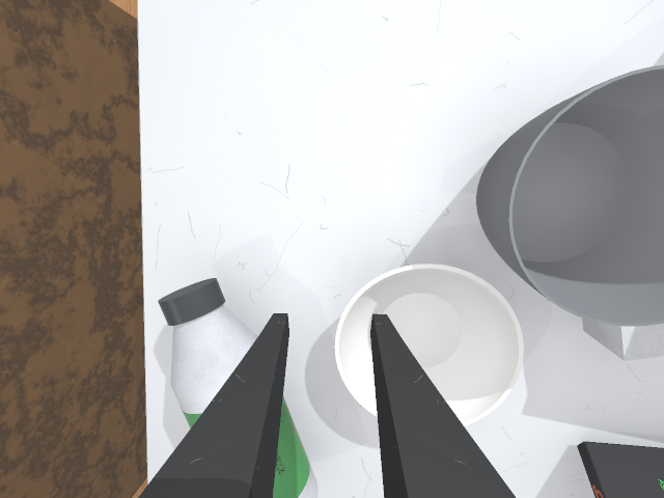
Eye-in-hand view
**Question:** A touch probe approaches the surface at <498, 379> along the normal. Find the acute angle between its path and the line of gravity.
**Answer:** 59°.

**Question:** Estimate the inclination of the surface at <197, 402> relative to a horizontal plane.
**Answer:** 3°.

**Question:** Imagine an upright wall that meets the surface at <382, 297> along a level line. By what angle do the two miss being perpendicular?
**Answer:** 41°.

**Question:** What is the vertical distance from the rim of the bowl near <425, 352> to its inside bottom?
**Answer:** 2 cm.

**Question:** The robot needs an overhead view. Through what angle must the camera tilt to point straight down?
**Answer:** 14°.

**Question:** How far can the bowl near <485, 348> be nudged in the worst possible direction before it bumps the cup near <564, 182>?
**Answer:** 1 cm.

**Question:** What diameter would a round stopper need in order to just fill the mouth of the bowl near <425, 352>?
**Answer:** 9 cm.

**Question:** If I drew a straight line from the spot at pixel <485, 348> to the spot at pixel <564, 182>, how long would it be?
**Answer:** 9 cm.

